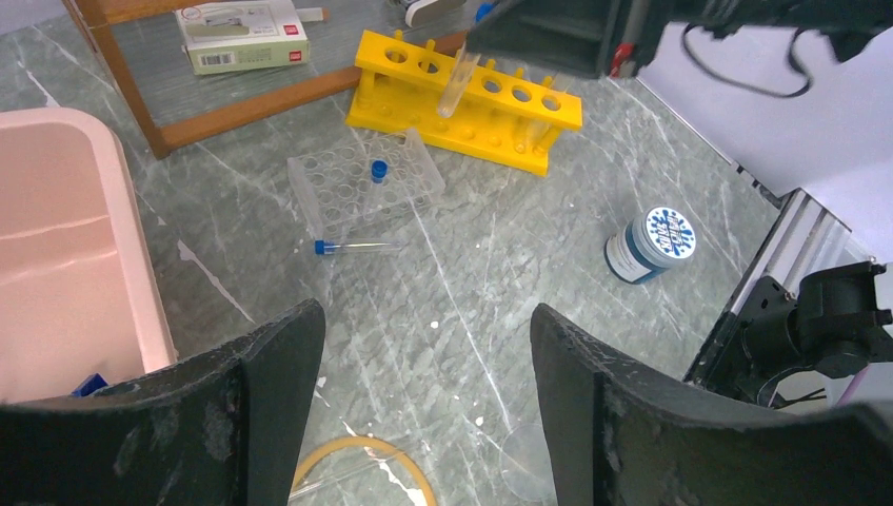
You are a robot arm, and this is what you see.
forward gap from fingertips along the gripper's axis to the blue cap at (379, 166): 8 inches
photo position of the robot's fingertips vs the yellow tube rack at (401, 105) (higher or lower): lower
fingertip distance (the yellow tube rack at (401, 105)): 16 inches
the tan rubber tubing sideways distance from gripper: 3 inches left
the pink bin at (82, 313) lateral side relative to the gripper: left
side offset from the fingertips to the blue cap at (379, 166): 2 inches left
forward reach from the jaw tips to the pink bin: 4 inches
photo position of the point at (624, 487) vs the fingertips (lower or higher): lower
